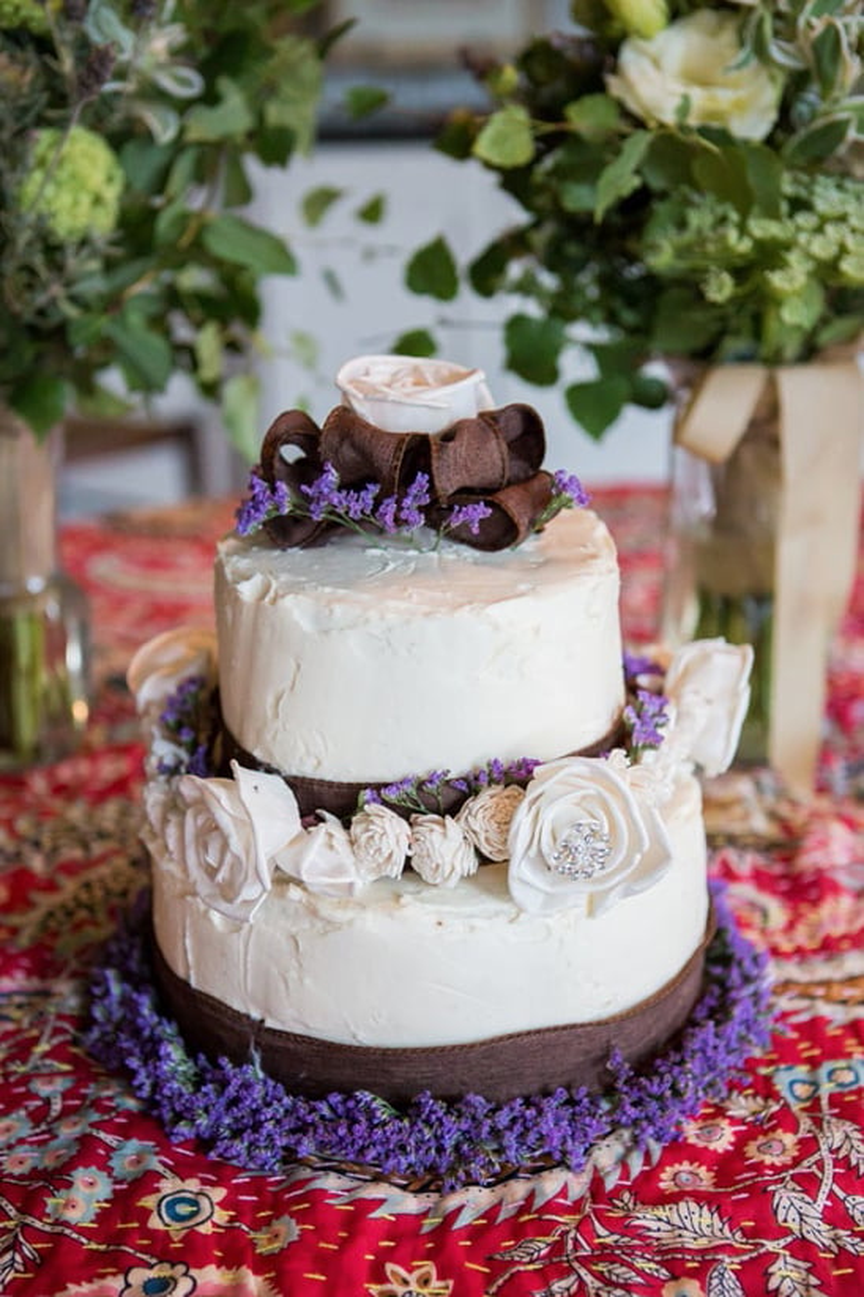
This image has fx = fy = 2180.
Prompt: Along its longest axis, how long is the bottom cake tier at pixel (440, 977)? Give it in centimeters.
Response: about 23.9 cm

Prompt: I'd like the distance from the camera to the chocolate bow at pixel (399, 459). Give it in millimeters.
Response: about 980 mm

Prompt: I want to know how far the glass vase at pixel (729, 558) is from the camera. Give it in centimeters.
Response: about 135.1 cm

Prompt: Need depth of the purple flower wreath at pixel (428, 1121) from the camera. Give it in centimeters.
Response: about 96.3 cm

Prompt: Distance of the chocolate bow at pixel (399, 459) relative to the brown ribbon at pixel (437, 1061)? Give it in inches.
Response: about 10.6 in

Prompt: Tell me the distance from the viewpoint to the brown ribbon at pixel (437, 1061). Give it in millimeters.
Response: about 971 mm

